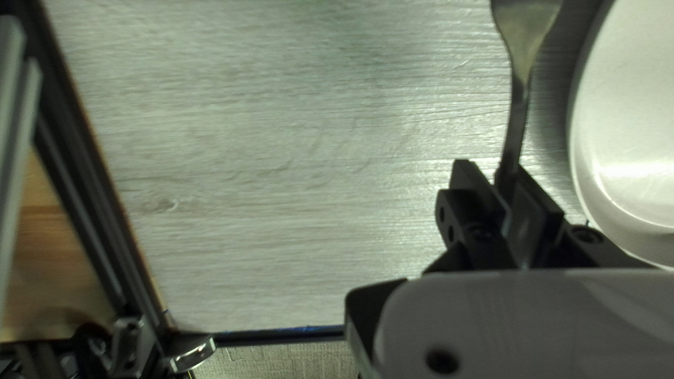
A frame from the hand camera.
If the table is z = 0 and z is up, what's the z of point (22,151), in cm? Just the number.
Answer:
5.2
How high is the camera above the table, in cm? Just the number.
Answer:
20.2
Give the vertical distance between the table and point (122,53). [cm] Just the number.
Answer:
0.0
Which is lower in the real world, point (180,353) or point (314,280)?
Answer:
point (314,280)
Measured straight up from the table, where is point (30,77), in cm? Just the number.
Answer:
2.9
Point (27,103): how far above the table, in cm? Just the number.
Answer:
3.8
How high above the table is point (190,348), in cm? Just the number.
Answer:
2.1
